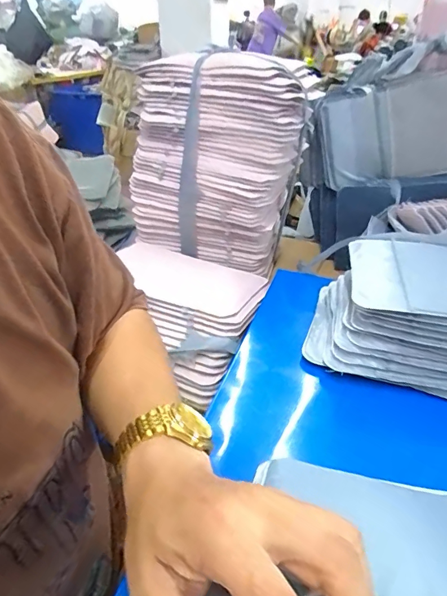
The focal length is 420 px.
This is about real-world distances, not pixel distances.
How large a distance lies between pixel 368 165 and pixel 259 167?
466 mm

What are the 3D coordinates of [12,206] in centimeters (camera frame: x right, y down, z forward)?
(-12.1, -5.3, 23.8)

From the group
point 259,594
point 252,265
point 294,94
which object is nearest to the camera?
point 259,594

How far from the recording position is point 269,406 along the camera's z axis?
560 mm

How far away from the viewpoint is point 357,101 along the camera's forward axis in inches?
40.10

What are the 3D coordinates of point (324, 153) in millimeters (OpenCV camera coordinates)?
(263, -377, 1084)

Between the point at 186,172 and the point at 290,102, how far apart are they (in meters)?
0.245

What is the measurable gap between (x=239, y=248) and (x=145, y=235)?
229mm

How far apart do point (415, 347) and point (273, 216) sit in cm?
52.0

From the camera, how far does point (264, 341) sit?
672 mm

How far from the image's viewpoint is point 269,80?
736 millimetres

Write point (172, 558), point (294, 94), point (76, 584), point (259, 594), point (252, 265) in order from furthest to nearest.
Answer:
1. point (252, 265)
2. point (294, 94)
3. point (76, 584)
4. point (172, 558)
5. point (259, 594)

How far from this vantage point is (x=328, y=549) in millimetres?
174

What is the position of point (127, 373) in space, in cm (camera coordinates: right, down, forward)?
(-8.5, 6.6, 36.4)

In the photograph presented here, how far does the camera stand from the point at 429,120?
102.1 centimetres

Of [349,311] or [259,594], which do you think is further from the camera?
[349,311]

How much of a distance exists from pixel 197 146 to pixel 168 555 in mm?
771

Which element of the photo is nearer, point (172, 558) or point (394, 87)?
point (172, 558)

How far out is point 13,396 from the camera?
236mm

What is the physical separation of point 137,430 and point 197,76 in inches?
28.20

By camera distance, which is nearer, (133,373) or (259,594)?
(259,594)

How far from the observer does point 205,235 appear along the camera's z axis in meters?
0.937

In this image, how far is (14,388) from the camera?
0.237 meters
